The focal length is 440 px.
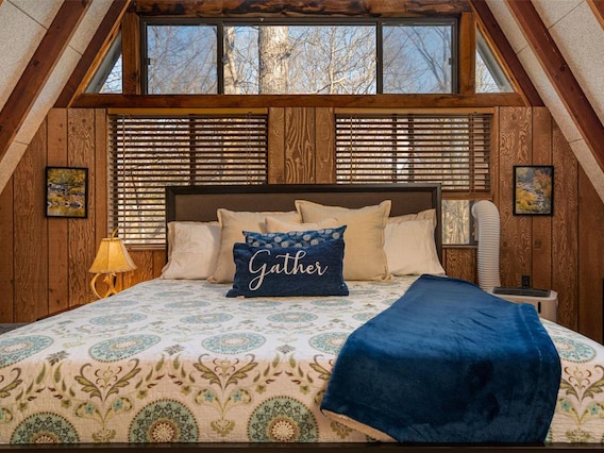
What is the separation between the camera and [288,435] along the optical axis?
1.11 meters

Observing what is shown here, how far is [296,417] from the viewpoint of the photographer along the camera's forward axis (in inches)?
44.1

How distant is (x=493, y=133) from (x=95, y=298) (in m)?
3.10

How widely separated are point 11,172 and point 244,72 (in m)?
1.79

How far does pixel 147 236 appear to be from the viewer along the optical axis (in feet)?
10.7

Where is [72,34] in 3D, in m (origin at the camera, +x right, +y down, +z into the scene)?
(-1.35, -1.13, 2.62)

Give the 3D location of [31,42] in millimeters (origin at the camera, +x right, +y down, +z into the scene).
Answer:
(-1512, -1031, 2488)

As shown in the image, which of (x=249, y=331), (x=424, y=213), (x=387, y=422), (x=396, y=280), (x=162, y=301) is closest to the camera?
(x=387, y=422)

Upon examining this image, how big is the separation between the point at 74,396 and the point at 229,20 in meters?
2.93

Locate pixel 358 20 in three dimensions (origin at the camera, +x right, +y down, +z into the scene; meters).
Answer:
(0.42, -1.54, 3.30)

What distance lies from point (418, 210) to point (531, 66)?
3.98 feet

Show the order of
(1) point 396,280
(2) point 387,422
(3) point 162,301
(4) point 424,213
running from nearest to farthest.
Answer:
(2) point 387,422 → (3) point 162,301 → (1) point 396,280 → (4) point 424,213

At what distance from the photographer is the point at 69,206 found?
3161 mm

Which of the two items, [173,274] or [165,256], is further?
[165,256]

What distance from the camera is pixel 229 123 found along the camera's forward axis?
128 inches

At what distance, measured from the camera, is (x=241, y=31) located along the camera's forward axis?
10.9ft

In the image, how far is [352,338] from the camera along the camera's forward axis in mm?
1210

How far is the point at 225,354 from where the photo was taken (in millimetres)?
1184

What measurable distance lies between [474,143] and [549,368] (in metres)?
2.46

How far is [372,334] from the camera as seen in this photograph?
49.2 inches

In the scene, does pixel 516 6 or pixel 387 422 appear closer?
pixel 387 422

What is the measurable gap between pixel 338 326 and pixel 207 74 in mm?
2518

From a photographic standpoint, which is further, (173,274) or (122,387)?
(173,274)
